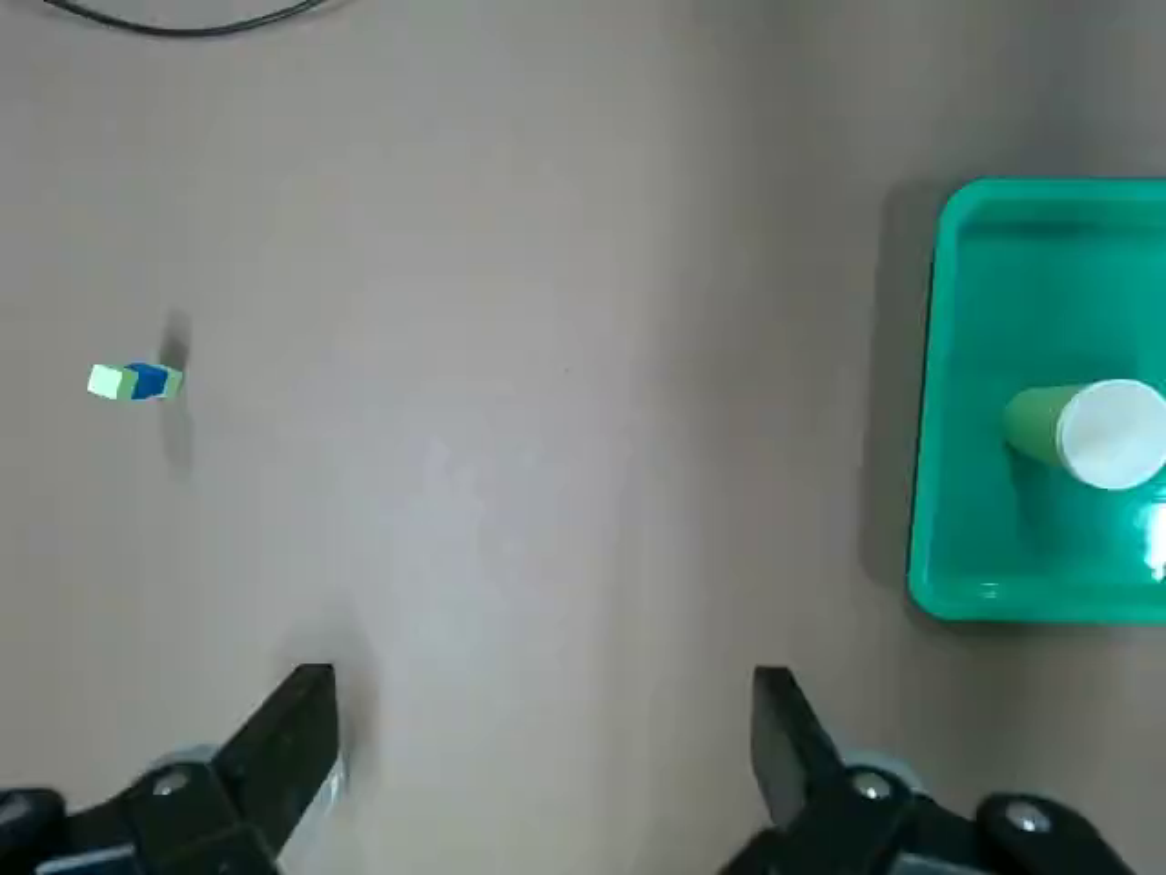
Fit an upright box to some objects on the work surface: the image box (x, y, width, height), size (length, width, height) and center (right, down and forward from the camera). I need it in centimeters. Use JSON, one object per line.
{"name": "blue and green block", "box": [87, 363, 97, 38], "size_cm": [2.6, 2.5, 7.4], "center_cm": [-33.5, -4.4, 53.5]}

